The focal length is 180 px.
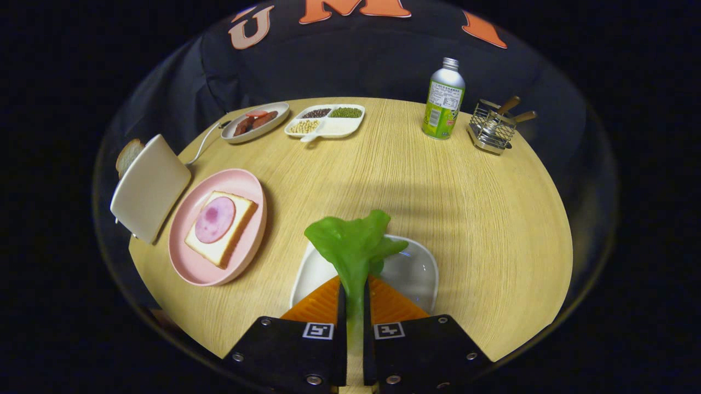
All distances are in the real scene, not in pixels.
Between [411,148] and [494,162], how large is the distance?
17.6cm

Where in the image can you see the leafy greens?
(353,243)

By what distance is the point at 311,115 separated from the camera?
0.38 m

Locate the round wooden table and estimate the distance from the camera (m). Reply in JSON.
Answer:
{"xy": [465, 219], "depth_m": 0.210}

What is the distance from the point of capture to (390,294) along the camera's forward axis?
0.352 feet

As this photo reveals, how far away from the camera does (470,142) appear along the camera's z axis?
0.30m

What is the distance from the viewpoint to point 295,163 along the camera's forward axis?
29.7cm

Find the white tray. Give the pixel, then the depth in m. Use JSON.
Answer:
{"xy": [416, 271], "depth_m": 0.172}

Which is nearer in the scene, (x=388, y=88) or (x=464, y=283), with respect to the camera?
(x=464, y=283)

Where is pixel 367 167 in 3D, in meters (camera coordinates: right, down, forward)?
(0.018, -0.065, 0.274)

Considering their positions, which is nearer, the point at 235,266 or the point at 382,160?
the point at 235,266

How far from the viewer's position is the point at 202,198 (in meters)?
0.24

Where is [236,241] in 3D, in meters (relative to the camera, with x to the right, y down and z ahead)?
(-0.161, 0.058, 0.200)

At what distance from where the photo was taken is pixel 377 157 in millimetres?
285

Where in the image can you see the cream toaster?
(149, 189)

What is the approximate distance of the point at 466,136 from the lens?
1.027 ft

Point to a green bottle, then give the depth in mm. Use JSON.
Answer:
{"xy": [443, 101], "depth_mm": 229}

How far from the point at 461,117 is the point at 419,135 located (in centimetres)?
20.5

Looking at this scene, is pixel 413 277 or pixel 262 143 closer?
pixel 413 277

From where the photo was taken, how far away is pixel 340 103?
44.3 centimetres

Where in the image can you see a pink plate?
[193,268]

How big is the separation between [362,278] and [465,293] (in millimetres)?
136

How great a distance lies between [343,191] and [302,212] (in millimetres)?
66
